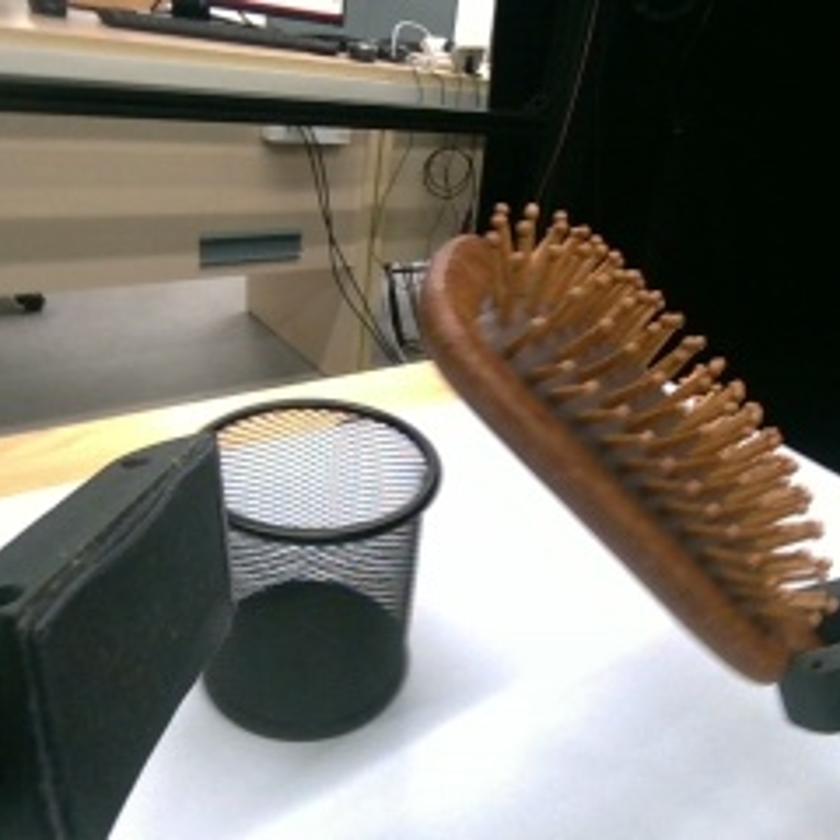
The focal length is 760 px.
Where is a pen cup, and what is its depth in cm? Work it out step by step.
Position in the image: (330, 470)
Edges: (319, 737), (324, 401)
Apparent size = sqrt((324 - 319)^2 + (737 - 401)^2) = 336 px
True size: about 12.7 cm
Depth = focal length * true size / apparent size = 760 * 12.7 / 336 = 28.7 cm
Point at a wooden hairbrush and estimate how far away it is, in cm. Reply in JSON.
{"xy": [558, 348], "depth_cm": 16.4}
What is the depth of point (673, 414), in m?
0.171
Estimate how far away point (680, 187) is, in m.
1.464
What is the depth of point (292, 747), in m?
0.277
